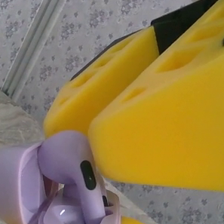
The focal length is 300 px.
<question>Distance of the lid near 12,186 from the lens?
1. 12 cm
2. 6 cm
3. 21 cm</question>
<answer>2.</answer>
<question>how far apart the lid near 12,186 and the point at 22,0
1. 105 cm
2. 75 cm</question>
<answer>2.</answer>
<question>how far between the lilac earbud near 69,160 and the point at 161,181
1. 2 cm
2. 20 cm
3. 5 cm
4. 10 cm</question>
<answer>1.</answer>
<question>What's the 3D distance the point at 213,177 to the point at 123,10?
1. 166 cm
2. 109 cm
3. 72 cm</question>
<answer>3.</answer>
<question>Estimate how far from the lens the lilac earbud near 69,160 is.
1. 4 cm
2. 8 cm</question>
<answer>2.</answer>
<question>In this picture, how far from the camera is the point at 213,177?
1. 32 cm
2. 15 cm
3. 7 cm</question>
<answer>3.</answer>
